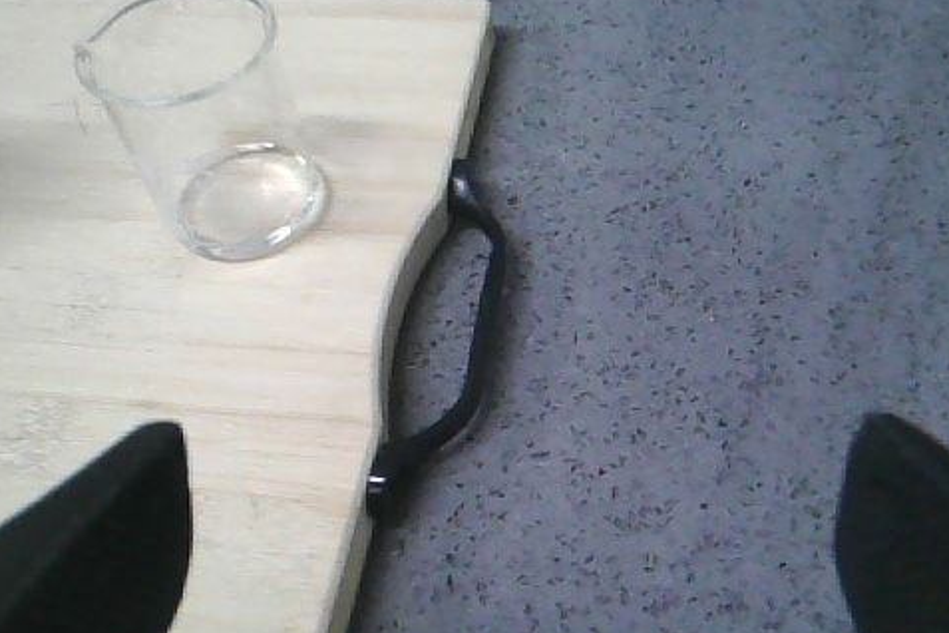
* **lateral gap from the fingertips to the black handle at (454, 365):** 1.9 cm to the left
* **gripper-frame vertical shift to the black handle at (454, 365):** 5.6 cm down
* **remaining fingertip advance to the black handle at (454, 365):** 13.2 cm
